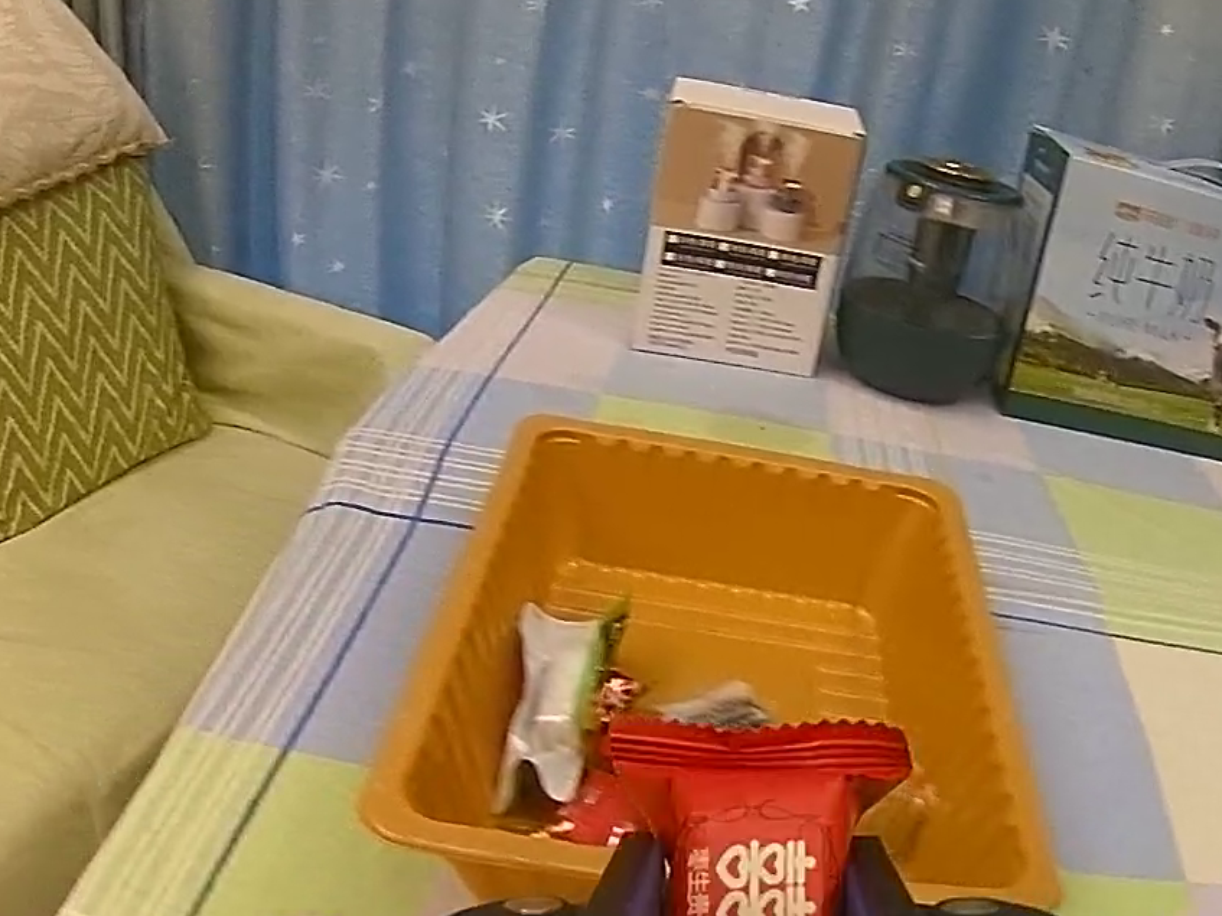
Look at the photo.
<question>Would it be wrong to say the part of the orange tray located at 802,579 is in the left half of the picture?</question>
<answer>Yes</answer>
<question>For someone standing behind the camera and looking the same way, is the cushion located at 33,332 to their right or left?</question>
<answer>Left</answer>
